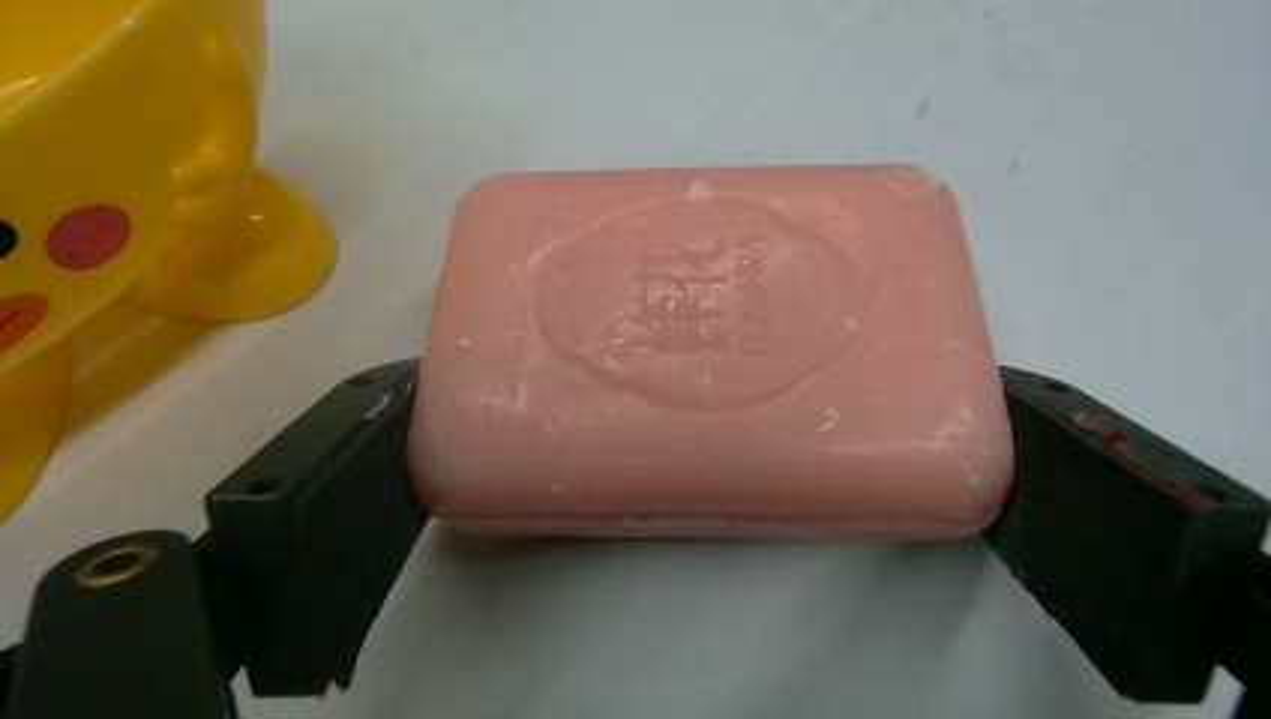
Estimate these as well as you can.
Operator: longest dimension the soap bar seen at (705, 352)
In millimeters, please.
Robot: About 70 mm, I think.
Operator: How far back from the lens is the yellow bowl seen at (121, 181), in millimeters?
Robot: Around 81 mm.
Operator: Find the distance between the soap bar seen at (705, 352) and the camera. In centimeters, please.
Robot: Its depth is about 7.9 cm.
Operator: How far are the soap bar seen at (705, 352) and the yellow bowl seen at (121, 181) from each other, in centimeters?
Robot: Straight line: 7.6 cm.
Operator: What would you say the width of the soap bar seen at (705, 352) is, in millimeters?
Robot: Somewhere near 49 mm.
